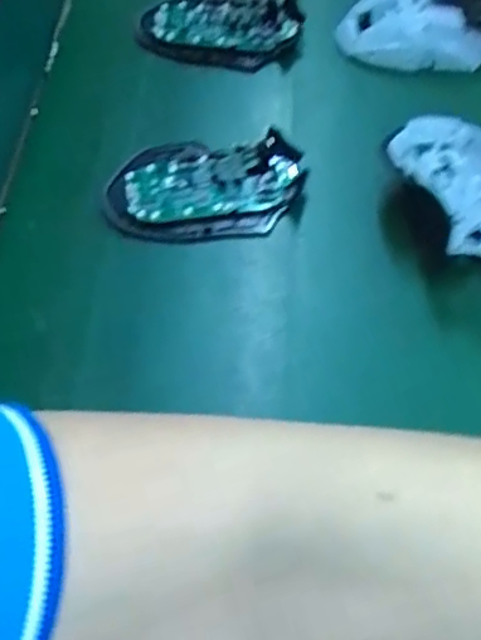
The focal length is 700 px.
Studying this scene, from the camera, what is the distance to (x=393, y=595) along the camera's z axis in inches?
6.80

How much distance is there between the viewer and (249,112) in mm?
435

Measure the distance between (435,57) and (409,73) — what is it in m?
0.019

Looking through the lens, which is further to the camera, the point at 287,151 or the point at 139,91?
the point at 139,91

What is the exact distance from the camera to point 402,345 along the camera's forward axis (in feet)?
1.292

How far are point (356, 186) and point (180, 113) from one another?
0.123m

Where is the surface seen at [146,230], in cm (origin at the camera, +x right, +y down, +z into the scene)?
(-5.4, -5.2, 40.3)

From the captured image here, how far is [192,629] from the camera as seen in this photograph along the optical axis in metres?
0.163

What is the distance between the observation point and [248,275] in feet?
1.298

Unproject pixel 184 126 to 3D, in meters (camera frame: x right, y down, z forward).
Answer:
(-0.035, -0.122, 0.437)

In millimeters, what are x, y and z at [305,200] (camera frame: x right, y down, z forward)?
(38, -71, 415)

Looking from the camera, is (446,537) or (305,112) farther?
(305,112)

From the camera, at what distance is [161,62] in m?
0.491

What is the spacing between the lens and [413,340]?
39.3 cm

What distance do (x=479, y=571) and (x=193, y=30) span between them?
42.6 centimetres

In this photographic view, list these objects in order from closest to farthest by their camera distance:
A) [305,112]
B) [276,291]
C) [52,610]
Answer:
[52,610] < [276,291] < [305,112]

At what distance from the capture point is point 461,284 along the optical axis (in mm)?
391

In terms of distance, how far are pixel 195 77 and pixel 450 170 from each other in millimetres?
186

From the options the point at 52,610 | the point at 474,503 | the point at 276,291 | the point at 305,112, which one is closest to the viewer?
the point at 52,610

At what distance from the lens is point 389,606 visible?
17.4cm

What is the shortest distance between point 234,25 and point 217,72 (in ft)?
0.122

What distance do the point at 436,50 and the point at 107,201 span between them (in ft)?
0.794

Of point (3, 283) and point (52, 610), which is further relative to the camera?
point (3, 283)
